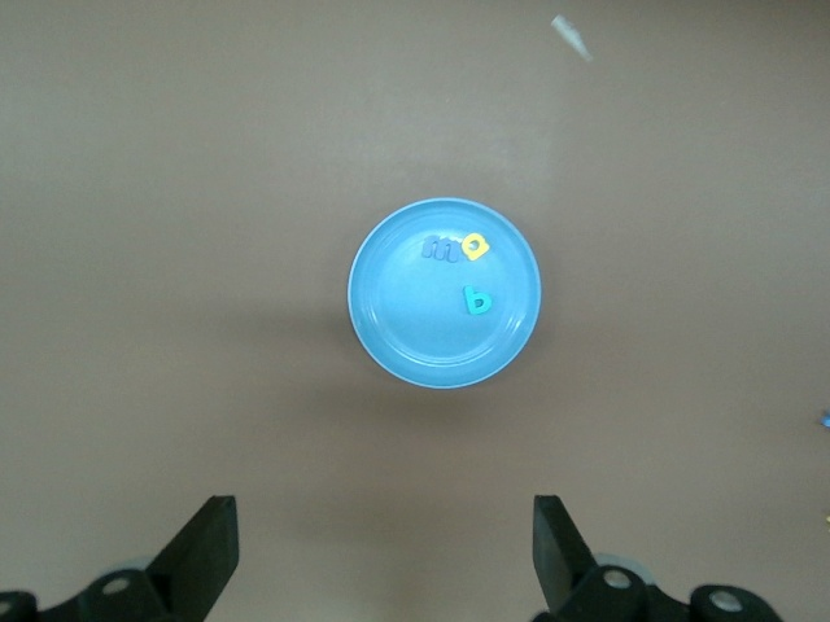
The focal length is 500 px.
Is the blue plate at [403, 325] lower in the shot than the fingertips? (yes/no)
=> No.
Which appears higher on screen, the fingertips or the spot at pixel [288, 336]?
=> The spot at pixel [288, 336].
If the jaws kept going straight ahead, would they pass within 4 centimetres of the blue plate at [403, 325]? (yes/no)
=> Yes.
